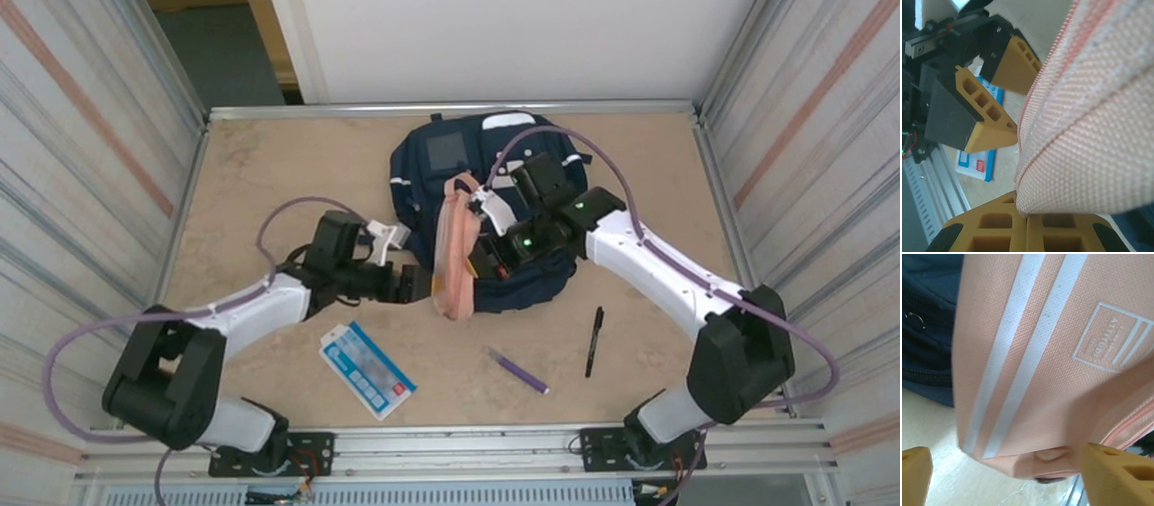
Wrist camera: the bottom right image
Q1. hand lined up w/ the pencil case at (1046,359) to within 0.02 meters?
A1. no

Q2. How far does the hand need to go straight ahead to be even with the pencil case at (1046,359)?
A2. Around 0.006 meters forward.

